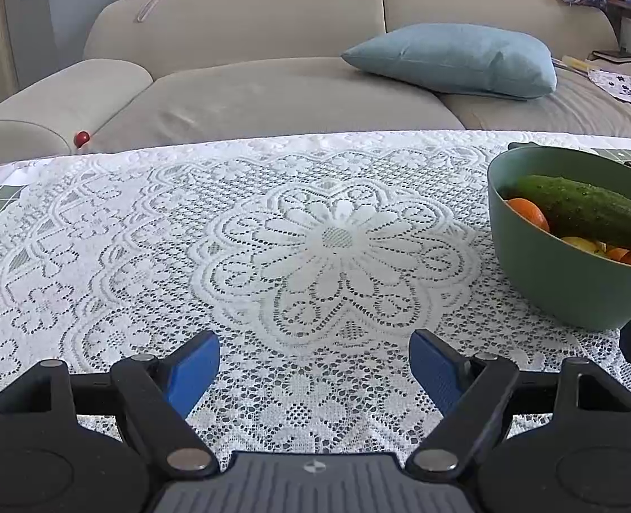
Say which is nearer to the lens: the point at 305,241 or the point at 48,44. Pretty sure it's the point at 305,241.
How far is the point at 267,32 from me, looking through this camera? I'd say 1.155 m.
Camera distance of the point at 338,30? That's 1.164 m.
